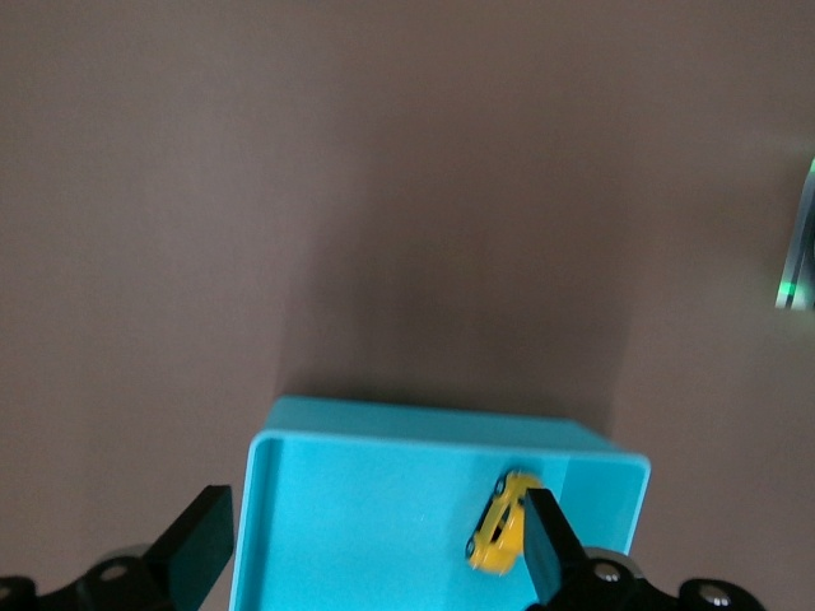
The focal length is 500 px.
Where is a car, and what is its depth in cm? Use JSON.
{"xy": [493, 550], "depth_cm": 43.8}
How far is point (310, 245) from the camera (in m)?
0.391
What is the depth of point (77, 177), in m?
0.353
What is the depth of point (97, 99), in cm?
34.7
